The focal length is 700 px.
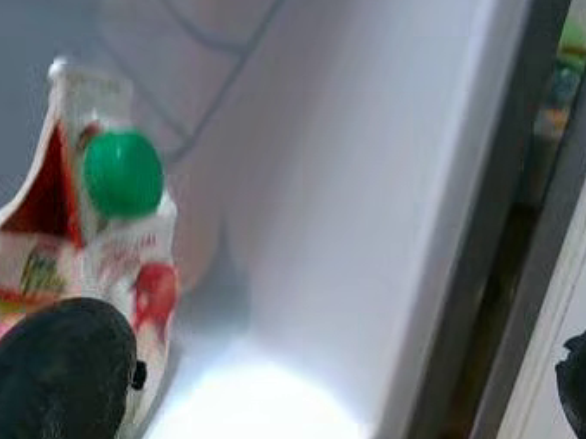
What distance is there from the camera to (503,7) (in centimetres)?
22.9

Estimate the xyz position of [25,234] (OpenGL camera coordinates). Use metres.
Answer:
(-0.084, -0.005, -0.219)

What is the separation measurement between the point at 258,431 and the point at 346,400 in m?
0.038

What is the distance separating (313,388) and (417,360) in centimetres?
4.7

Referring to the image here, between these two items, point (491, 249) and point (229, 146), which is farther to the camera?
point (229, 146)

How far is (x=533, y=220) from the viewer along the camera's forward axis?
0.693 feet

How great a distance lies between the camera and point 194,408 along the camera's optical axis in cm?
27.6

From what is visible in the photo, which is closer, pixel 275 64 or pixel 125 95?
pixel 125 95

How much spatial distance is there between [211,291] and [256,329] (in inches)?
1.63

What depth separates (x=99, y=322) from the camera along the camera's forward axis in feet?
0.289

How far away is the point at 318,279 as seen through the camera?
0.279 metres

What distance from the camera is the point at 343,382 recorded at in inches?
10.39

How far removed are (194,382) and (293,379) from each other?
0.142 ft

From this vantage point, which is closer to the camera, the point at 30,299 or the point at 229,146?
the point at 30,299

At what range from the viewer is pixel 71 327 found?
8.4 cm

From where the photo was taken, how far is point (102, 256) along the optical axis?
227 mm

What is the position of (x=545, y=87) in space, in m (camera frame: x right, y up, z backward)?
(0.077, 0.040, -0.217)

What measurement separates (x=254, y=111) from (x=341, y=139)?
6.3cm

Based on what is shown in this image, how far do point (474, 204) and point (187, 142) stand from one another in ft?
0.588

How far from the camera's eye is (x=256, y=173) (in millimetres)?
319

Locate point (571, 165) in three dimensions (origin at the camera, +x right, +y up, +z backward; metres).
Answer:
(0.079, 0.015, -0.199)

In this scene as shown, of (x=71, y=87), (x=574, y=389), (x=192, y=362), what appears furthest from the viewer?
(x=192, y=362)

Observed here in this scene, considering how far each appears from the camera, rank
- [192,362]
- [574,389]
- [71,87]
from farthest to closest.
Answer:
[192,362]
[71,87]
[574,389]
